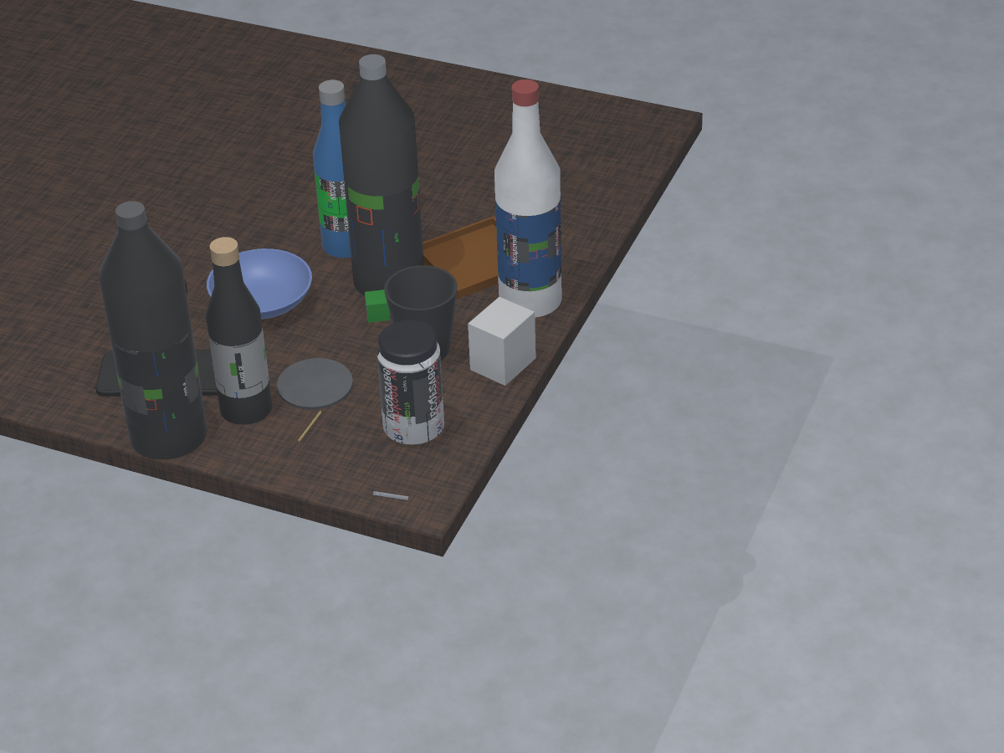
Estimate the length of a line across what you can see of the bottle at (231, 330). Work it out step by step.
Physical size ≈ 6.0 cm
Edges: (208, 334), (262, 326)
Size in the image = √((262 − 208)² + (334 − 326)²) = 55 px
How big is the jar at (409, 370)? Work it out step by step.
Physical size ≈ 14.2 cm
Edges: (406, 320), (414, 445)
Size in the image = √((414 − 406)² + (445 − 320)²) = 125 px
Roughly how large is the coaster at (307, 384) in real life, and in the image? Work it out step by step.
Physical size ≈ 8.7 cm
Edges: (277, 384), (352, 384)
Size in the image = 352 − 277 = 75 px
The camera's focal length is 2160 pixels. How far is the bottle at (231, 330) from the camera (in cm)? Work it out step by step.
Distance = focal length × physical size ÷ size in the image = 2160 × 6.0 ÷ 55 = 235.6 cm
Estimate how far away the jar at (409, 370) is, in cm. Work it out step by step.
Distance = focal length × physical size ÷ size in the image = 2160 × 14.2 ÷ 125 = 245.4 cm
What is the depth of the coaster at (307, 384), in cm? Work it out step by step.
Distance = focal length × physical size ÷ size in the image = 2160 × 8.7 ÷ 75 = 250.6 cm
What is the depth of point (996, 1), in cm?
435.7
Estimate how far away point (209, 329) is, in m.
2.38
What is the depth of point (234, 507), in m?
3.28
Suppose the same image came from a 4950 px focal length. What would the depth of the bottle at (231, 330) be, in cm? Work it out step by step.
Distance = focal length × physical size ÷ size in the image = 4950 × 6.0 ÷ 55 = 540.0 cm
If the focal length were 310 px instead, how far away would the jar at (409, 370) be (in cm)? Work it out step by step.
Distance = focal length × physical size ÷ size in the image = 310 × 14.2 ÷ 125 = 35.2 cm
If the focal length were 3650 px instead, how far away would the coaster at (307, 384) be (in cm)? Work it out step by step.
Distance = focal length × physical size ÷ size in the image = 3650 × 8.7 ÷ 75 = 423.4 cm
